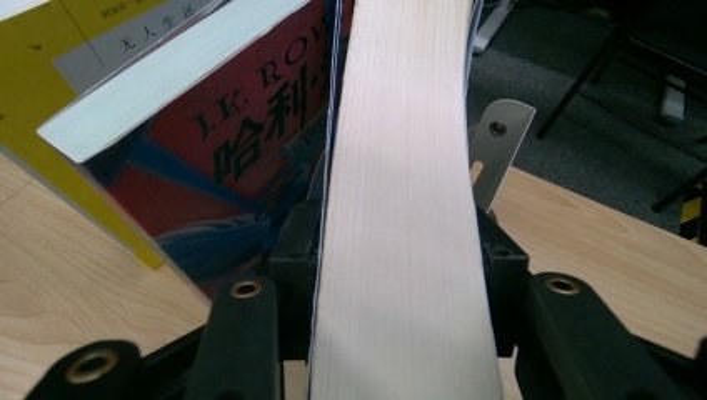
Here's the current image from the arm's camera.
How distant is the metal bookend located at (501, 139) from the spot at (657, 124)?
approx. 157.1 cm

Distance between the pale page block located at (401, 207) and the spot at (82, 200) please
approx. 21.3 cm

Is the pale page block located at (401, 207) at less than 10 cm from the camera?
yes

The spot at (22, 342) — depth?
approx. 27.8 cm

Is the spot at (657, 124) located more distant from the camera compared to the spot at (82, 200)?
yes

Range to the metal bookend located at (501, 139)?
approx. 21.4 cm

